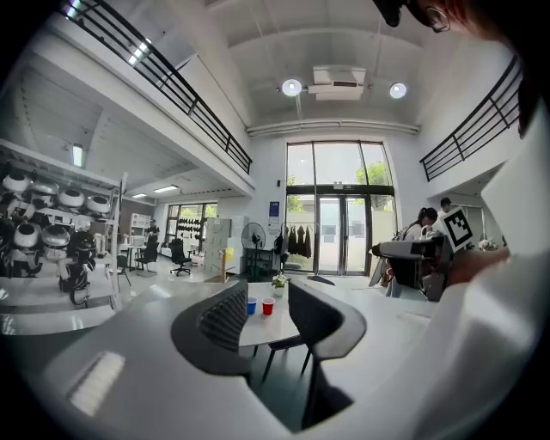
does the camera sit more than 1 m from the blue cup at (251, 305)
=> nope
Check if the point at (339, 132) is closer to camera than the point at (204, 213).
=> yep
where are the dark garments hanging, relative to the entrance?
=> Next to the glass doors
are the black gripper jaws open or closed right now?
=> The gripper jaws are open.
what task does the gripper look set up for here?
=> Picking up or stacking cups
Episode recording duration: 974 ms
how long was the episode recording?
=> 974 ms
